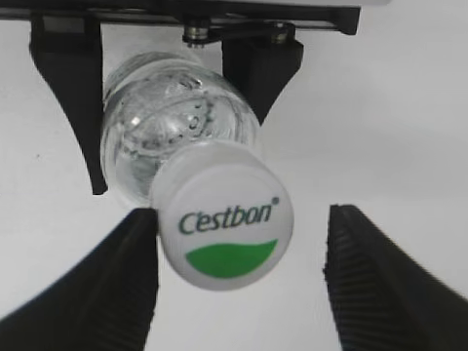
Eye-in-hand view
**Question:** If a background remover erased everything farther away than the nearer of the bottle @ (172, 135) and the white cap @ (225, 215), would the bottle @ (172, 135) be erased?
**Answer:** yes

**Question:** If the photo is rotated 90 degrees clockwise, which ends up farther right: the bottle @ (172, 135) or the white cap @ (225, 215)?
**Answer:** the bottle

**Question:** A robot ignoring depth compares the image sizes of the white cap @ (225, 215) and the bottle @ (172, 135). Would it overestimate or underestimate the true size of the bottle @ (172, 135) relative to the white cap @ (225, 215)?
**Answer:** underestimate

